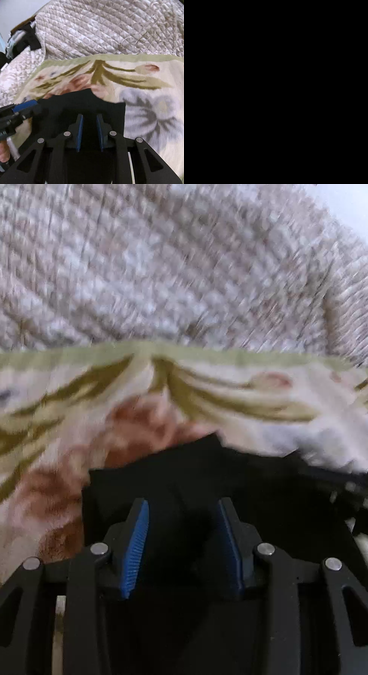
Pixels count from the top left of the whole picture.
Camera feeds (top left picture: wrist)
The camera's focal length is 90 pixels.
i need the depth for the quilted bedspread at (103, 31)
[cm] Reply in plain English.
From the lens, the quilted bedspread at (103, 31) is about 33 centimeters away.
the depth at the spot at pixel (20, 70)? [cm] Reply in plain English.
From the viewpoint of this photo, the spot at pixel (20, 70) is 36 centimeters away.
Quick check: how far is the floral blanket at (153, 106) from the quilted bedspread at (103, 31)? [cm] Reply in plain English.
A string stretched from the floral blanket at (153, 106) to the quilted bedspread at (103, 31) would measure 37 centimeters.
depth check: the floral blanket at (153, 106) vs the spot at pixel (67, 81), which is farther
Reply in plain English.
Of the floral blanket at (153, 106) and the spot at pixel (67, 81), the more remote from the camera is the spot at pixel (67, 81).
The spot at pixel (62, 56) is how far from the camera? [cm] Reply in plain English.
The distance between the lens and the spot at pixel (62, 56) is 48 centimeters.
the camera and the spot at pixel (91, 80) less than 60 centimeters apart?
Yes.
